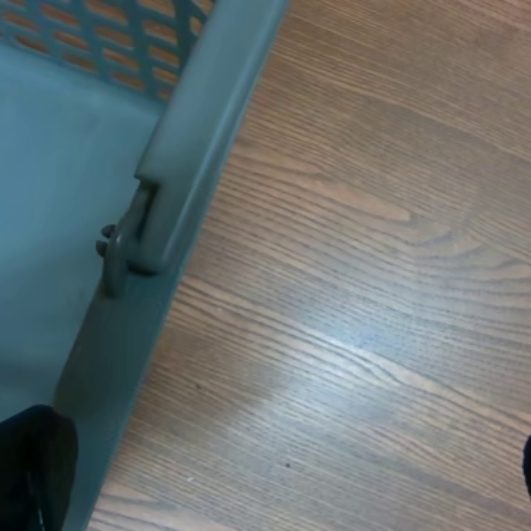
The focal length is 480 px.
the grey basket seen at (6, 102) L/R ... left
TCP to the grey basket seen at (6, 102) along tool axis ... 326 mm
